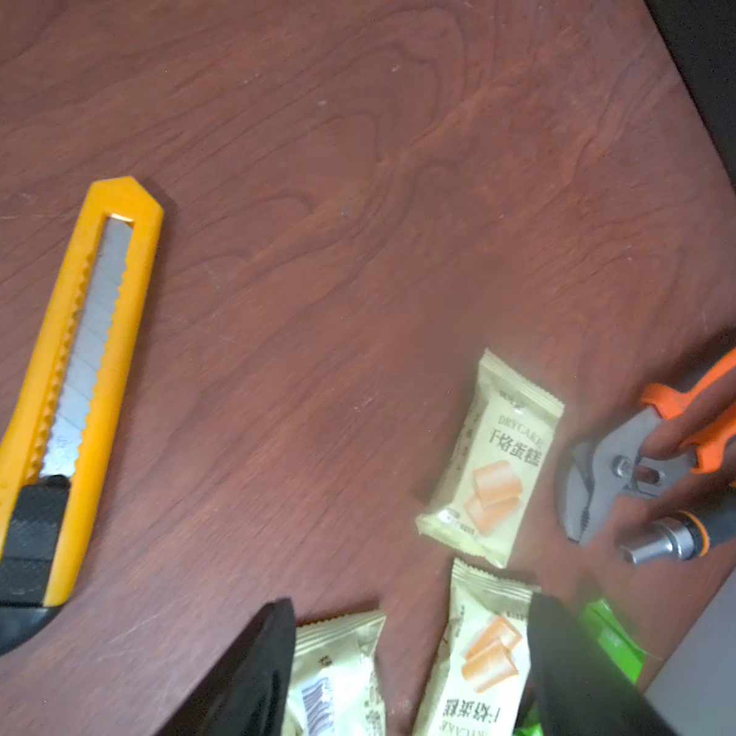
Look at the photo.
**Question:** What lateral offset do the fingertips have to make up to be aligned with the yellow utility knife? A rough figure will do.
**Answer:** 12 centimetres left

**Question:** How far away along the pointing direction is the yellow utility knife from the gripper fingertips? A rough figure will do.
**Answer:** about 5 centimetres

